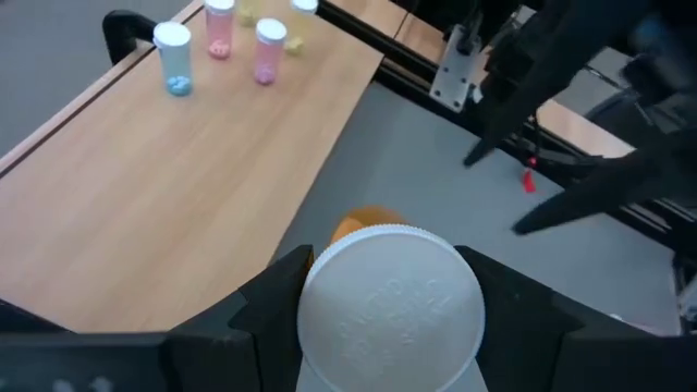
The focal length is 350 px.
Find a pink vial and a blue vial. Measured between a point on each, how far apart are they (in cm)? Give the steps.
Pink vial: pixel (272, 32), depth: about 31.4 cm
Blue vial: pixel (170, 34), depth: about 27.7 cm
Offset across the image: about 7.6 cm
Depth offset = 31.4 - 27.7 = 3.7 cm
Total distance = sqrt(offset across the image^2 + depth offset^2) = sqrt(7.6^2 + 3.7^2) = 8.5 cm
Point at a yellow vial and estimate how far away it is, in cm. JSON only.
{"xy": [296, 44], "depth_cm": 38.6}
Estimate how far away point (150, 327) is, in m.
0.24
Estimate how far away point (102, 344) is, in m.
0.04
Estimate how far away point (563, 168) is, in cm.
49.3
